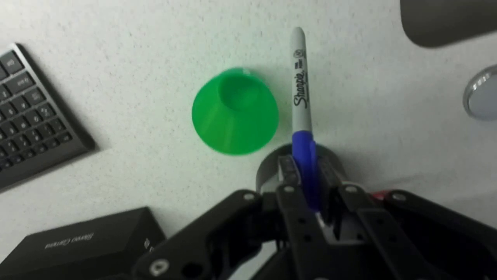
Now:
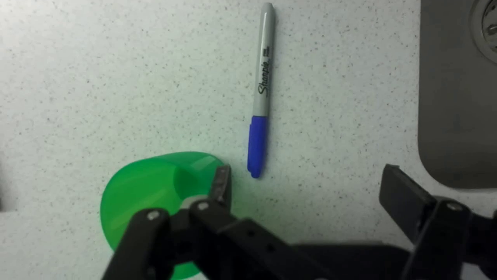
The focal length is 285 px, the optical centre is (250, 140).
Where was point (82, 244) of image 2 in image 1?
[166, 158]
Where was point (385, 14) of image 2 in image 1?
out of view
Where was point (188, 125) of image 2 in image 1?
[219, 50]
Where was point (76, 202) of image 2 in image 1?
[152, 130]
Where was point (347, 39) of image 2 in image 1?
out of view
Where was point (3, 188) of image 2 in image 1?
[95, 134]
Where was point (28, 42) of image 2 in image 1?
[71, 14]
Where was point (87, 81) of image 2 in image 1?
[130, 34]
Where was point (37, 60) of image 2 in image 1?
[83, 27]
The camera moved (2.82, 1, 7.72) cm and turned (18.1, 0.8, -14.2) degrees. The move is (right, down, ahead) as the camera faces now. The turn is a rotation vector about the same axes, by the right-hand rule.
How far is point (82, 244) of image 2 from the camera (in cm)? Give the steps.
Same point in image 1: (166, 158)
Lens distortion: small
Corrected for the turn = (166, 158) rotated by (-18.1, -0.8, 14.2) degrees = (143, 229)
Parallax in x = 143 - 82 = 61 px
Pixels from centre = 143 - 250 = -107 px
Depth = (focal length · move right - pixels from centre · move ahead) / parallax = (285 · 2.82 - (-107) · 7.72) / 61 = (803.7 - (-826.04)) / 61 = 1629.74 / 61 = 26.7 cm
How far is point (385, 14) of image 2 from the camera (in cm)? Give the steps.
Same point in image 1: out of view, so can't triangulate
Estimated depth ≈ 21.6 cm
